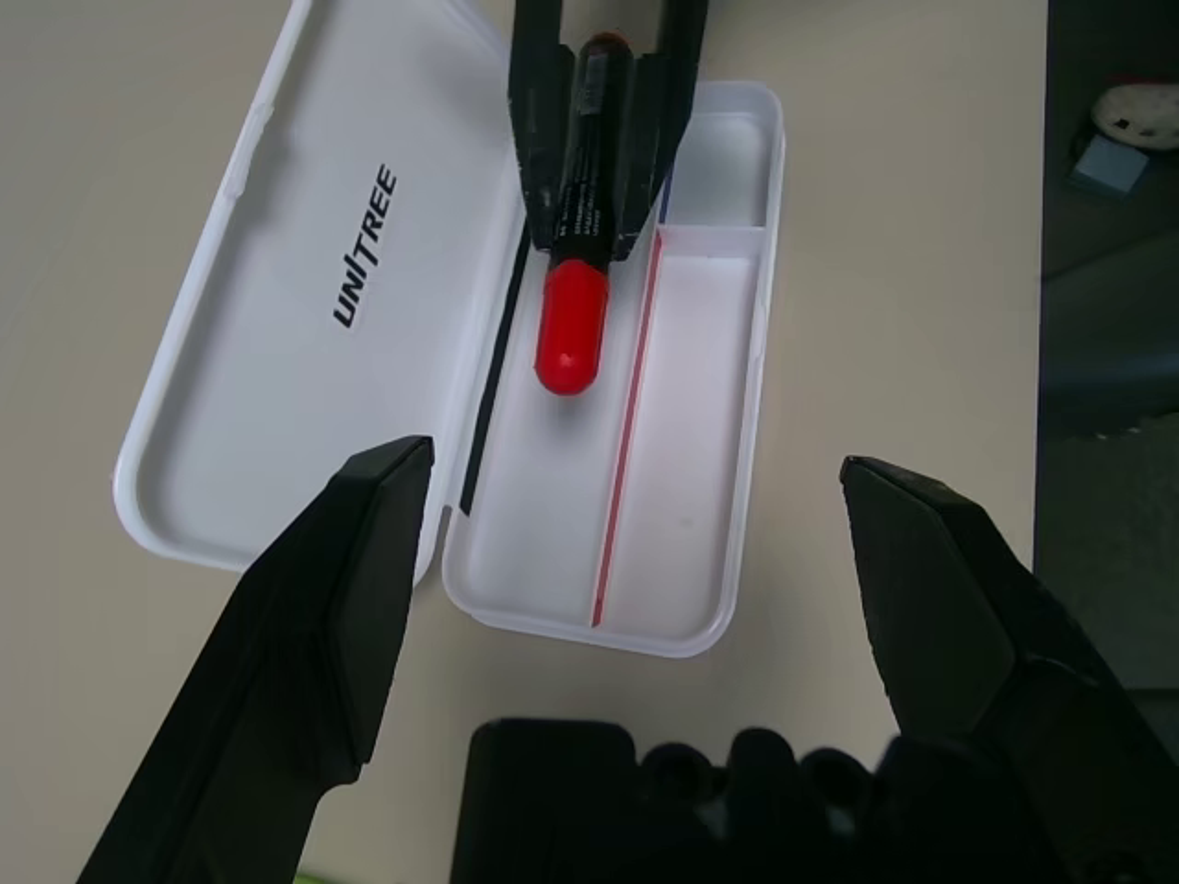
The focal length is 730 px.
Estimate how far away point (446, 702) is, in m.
0.217
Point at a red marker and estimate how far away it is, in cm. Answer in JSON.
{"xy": [583, 244], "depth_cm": 19.2}
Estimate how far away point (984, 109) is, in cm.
24.9
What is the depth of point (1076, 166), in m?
1.029
